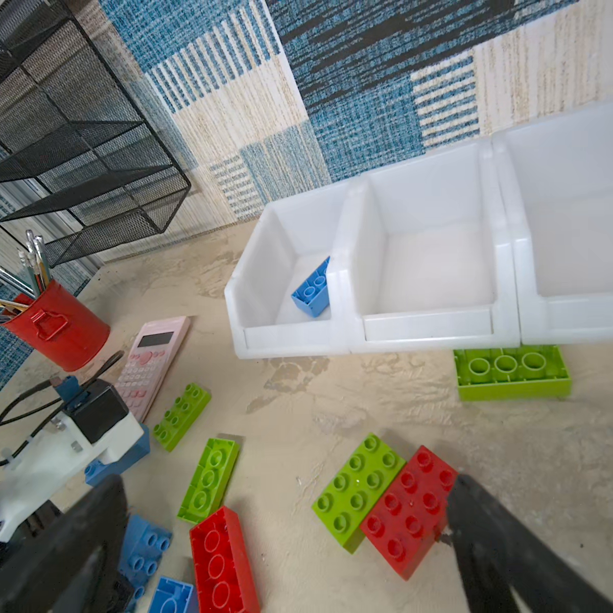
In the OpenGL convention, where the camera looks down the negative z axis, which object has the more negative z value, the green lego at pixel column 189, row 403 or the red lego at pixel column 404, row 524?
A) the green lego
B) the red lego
A) the green lego
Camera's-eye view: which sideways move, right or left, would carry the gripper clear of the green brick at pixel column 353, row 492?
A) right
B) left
B) left
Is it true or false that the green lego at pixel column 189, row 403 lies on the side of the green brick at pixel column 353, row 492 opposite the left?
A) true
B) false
B) false
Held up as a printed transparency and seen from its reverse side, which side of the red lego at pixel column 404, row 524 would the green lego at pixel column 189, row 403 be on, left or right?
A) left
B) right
B) right
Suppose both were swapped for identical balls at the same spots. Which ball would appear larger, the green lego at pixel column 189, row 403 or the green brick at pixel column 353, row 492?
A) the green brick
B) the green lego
A) the green brick
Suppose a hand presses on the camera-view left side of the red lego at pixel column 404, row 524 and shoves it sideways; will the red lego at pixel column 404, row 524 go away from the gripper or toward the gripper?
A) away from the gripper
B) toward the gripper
A) away from the gripper
